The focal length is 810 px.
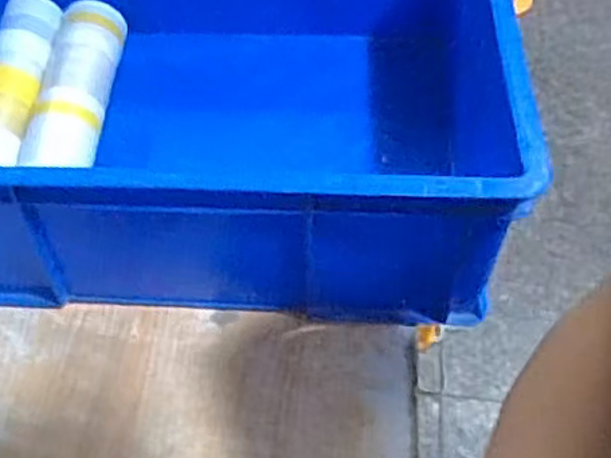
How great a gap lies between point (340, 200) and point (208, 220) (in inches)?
3.46

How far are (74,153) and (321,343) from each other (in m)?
0.256

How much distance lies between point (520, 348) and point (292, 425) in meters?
0.926

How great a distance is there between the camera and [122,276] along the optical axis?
23.49 inches

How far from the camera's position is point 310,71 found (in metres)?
0.756

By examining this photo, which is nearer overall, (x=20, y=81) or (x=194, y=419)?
(x=194, y=419)

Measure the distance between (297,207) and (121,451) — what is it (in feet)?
0.713

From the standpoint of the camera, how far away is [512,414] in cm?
39.3

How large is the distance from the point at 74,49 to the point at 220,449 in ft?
1.235

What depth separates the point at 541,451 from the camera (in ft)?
1.236

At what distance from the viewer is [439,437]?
134.6cm

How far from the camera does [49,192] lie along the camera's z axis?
50.0 cm

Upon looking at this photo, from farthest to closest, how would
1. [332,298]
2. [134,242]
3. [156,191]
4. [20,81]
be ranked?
[20,81], [332,298], [134,242], [156,191]

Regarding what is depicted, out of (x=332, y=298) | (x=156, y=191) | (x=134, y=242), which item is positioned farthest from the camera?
(x=332, y=298)

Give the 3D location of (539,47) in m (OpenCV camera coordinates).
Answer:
(0.504, -0.397, 1.813)

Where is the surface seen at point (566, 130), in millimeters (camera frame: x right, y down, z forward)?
(512, -196, 1665)

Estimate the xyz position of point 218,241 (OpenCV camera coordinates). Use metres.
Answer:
(-0.060, 0.008, 0.544)

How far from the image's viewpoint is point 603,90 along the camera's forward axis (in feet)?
5.651

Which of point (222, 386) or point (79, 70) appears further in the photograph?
point (79, 70)

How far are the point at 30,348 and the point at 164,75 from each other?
0.933ft

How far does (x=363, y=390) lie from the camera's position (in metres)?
0.596

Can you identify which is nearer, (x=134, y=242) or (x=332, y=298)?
(x=134, y=242)

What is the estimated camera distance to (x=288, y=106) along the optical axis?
73.9cm
